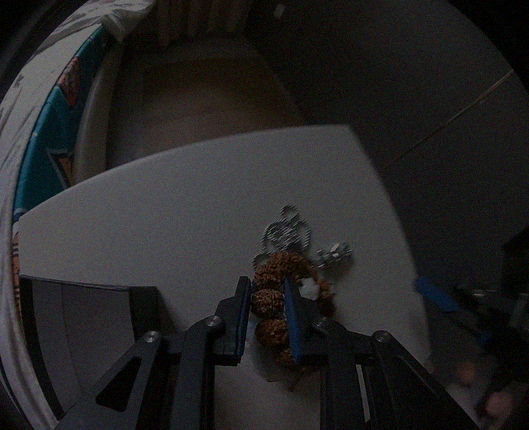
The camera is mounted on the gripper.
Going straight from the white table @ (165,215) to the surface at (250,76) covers 1.041 m.
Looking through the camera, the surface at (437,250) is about 0.434 m away.
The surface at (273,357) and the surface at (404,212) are 0.614 m apart.
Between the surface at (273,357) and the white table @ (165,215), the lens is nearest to the surface at (273,357).
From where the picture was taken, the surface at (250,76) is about 0.836 m away.
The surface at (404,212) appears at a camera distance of 0.525 m.
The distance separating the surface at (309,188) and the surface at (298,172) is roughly 0.019 m.
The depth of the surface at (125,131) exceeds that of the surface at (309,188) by 0.396 m.
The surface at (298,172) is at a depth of 0.195 m.
